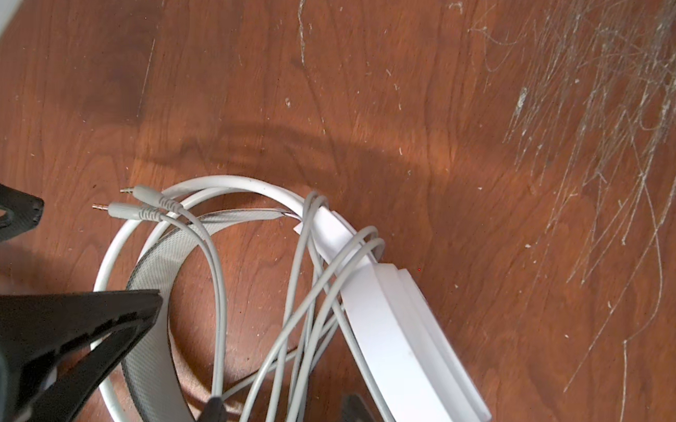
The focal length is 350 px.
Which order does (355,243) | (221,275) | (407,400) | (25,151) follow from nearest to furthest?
1. (407,400)
2. (355,243)
3. (221,275)
4. (25,151)

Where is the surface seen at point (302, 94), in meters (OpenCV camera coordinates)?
(-0.026, -0.073, 0.234)

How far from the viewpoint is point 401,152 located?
0.770 feet

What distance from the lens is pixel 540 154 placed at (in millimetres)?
235

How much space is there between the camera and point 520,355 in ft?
0.78

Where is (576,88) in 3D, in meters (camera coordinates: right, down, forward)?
(0.138, -0.068, 0.235)

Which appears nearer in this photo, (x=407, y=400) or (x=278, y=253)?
(x=407, y=400)

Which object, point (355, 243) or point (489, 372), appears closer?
point (355, 243)

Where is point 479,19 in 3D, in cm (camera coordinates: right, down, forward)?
(8.4, -11.0, 23.4)

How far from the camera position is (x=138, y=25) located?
0.762 ft

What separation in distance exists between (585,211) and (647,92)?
71 mm

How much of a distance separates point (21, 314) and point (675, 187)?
32.2 centimetres

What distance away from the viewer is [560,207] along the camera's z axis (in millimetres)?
236

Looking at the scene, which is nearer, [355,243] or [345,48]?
[355,243]

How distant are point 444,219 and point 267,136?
126mm

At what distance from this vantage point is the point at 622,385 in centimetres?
23.7

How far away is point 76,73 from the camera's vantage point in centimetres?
23.2

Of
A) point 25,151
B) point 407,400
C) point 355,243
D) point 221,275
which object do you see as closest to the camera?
point 407,400

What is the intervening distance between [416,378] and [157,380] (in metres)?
0.16

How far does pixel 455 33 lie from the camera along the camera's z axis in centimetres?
23.4

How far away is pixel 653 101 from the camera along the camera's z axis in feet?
0.77

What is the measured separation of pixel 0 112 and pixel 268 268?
9.24 inches

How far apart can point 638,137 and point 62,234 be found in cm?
38.0
